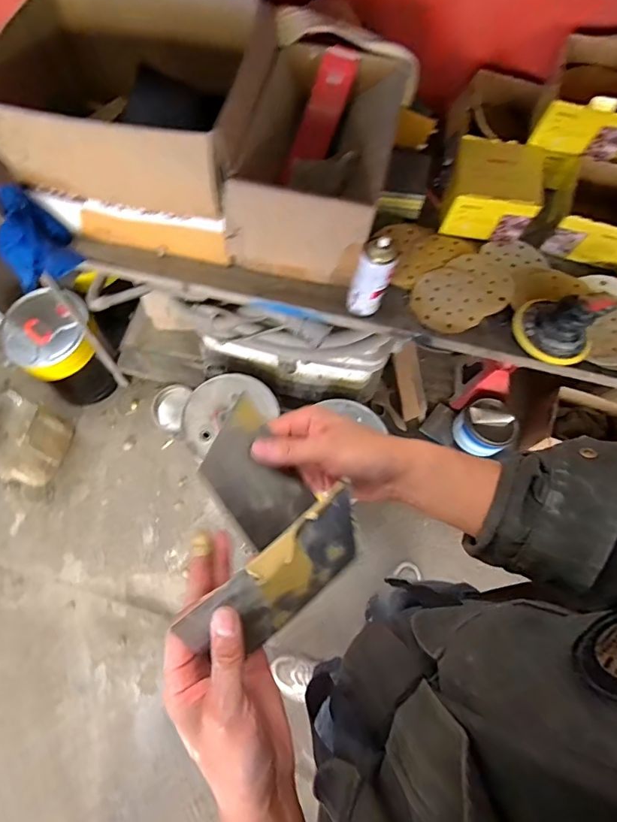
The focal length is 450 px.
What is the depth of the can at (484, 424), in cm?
127.7
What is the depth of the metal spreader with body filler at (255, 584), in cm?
29.8
